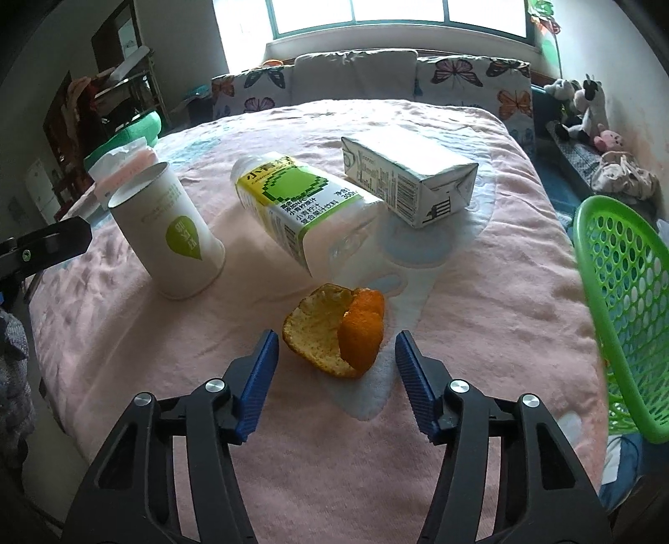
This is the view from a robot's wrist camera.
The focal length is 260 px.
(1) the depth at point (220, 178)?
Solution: 11.4 inches
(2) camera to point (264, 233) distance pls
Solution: 7.9 inches
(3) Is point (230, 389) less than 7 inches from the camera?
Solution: yes
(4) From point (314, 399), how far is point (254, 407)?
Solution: 1.6 inches
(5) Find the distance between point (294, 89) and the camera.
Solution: 40.1 inches
